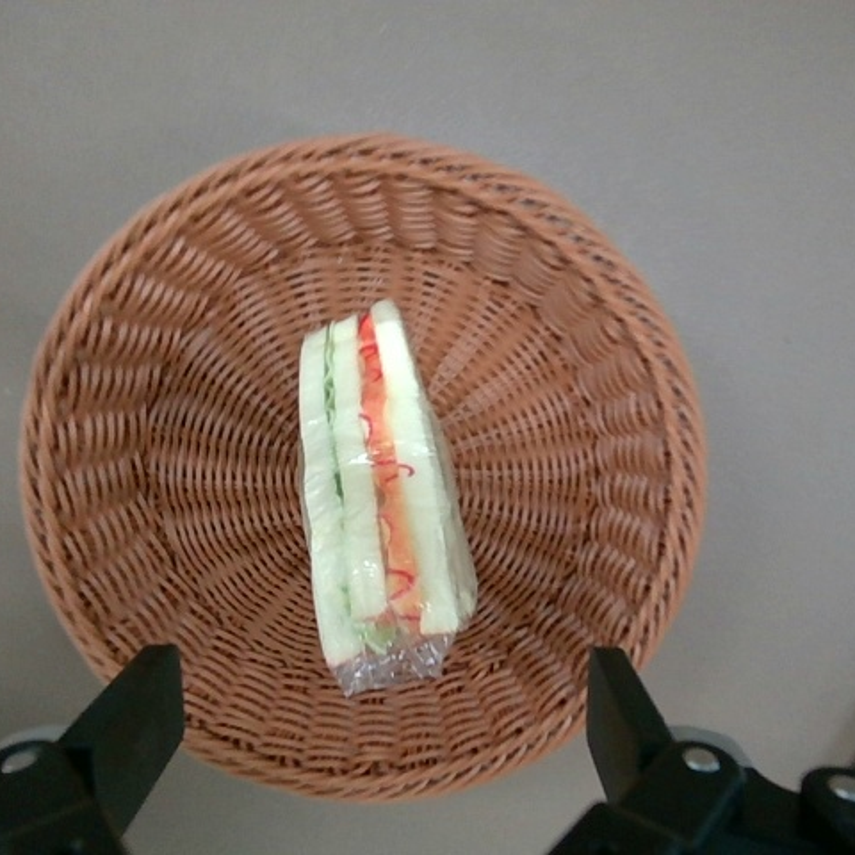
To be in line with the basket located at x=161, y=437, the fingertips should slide 12.2 cm left.
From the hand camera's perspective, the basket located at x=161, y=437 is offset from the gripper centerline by 2.3 cm up.
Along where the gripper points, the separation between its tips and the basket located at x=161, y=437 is 17.7 cm.
